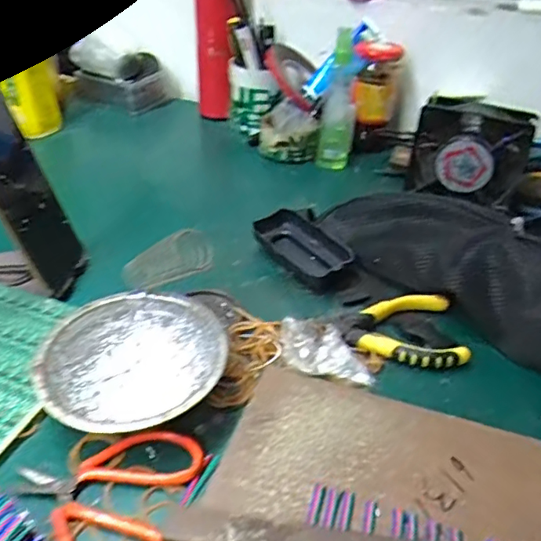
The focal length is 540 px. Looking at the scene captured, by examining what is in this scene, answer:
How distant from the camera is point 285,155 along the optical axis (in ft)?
2.29

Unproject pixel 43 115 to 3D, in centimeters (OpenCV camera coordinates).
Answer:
(-31.4, -21.4, 74.2)

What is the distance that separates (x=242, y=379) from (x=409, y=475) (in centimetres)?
13.5

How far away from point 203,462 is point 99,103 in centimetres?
69.0

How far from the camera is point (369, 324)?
1.471 feet

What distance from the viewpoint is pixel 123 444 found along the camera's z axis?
1.157 ft

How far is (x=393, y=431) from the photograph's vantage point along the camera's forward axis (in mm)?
366

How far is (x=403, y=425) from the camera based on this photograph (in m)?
0.37

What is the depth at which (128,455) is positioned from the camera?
1.165 ft

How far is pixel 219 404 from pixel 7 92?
0.56 meters

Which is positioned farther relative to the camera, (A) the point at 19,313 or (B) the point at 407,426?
(A) the point at 19,313

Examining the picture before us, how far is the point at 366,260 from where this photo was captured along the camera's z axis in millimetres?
508

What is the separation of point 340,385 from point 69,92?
0.71 metres

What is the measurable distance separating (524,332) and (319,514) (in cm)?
22.2

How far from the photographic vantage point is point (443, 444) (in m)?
0.36

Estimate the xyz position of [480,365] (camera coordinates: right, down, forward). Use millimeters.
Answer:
(167, 76, 427)

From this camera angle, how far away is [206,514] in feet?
1.03

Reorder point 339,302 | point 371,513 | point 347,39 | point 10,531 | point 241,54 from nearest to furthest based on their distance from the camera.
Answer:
point 10,531, point 371,513, point 339,302, point 347,39, point 241,54

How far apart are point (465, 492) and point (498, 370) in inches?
5.02

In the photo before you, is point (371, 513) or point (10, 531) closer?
point (10, 531)

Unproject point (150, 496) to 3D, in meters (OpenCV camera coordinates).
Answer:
(-0.074, 0.139, 0.331)

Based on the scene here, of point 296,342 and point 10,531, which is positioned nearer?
point 10,531

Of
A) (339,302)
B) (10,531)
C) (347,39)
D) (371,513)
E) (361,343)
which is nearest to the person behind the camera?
(10,531)
